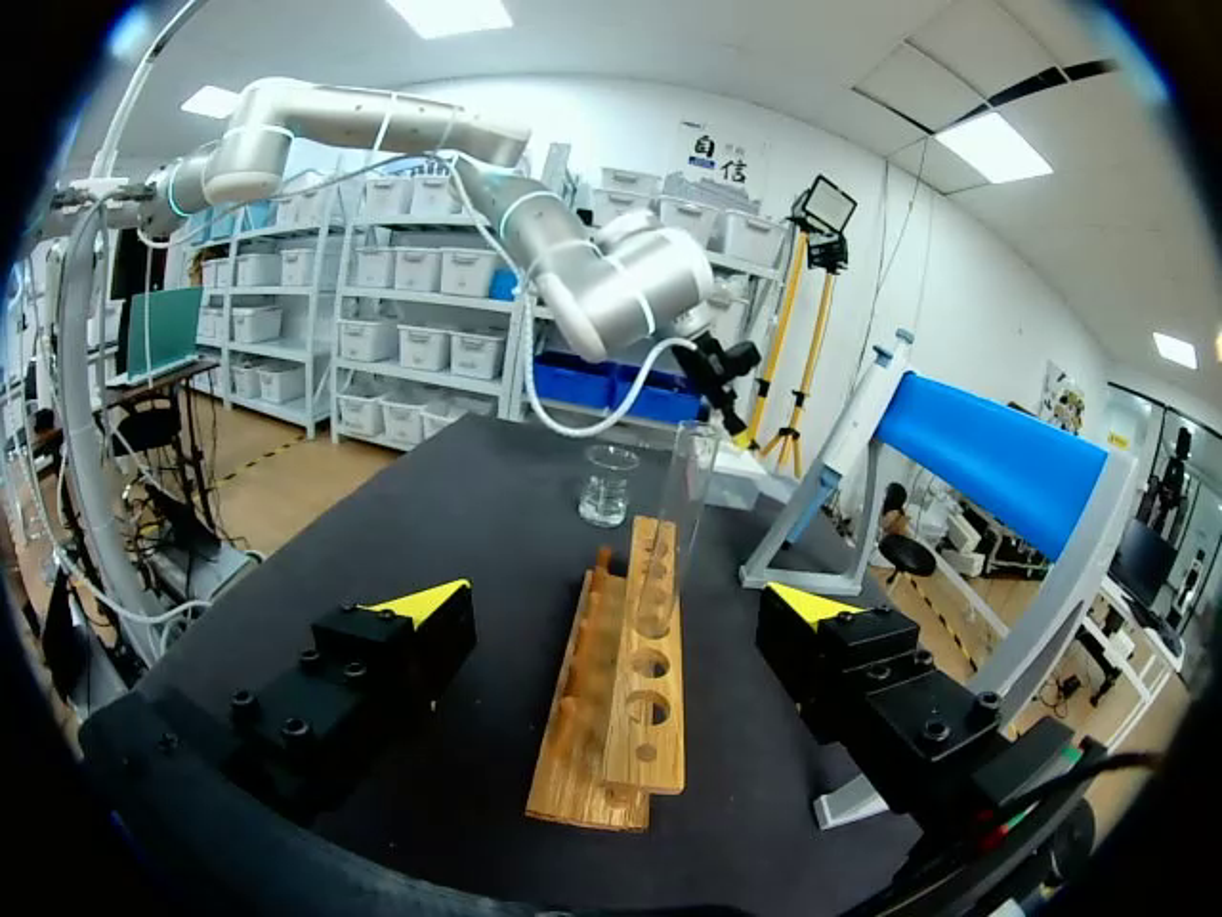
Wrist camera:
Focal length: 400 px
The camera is 0.252 m above the table.
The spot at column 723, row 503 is 0.000 m above the table.
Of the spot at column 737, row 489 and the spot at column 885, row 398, the spot at column 737, row 489 is lower.
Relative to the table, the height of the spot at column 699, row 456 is 0.197 m.
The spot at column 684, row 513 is 0.166 m above the table.
